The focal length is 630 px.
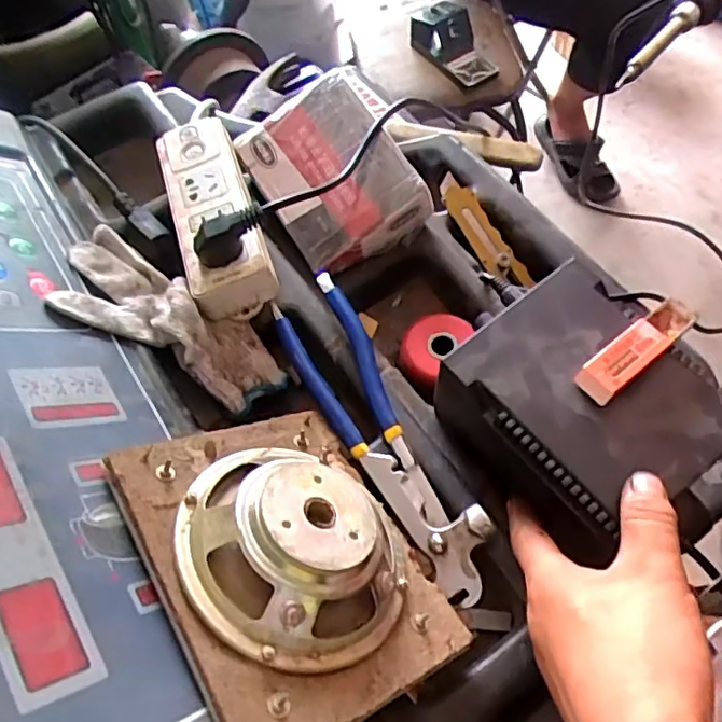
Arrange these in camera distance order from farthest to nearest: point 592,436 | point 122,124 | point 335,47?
point 335,47 > point 122,124 > point 592,436

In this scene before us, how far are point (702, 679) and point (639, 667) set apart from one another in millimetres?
23

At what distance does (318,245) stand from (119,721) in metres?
0.334

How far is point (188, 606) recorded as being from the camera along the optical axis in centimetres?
28.5

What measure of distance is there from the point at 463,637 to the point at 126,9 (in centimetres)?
116.5

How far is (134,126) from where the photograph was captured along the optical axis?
587mm

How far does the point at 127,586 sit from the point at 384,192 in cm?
31.9

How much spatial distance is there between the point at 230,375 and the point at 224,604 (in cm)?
17.3

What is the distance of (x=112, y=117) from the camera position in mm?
589

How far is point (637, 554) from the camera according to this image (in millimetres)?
284

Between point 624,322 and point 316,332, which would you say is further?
point 316,332

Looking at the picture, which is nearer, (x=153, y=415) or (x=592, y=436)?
(x=592, y=436)

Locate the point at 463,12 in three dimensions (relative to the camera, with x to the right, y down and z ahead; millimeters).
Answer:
(172, -583, 1053)

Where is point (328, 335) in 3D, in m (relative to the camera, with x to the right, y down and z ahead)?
(-0.023, -0.018, 0.447)

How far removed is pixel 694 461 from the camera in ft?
1.079

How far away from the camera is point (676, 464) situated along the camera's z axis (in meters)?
0.328

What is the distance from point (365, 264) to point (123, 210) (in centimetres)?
19.6

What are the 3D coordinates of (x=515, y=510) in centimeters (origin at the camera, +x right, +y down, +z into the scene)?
(9.1, 8.8, 37.1)

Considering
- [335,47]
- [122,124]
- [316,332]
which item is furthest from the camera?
[335,47]

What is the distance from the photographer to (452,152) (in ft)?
1.877

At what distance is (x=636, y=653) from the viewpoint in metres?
0.246

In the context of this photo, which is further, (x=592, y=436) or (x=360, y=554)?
(x=592, y=436)

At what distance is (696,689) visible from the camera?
9.35 inches
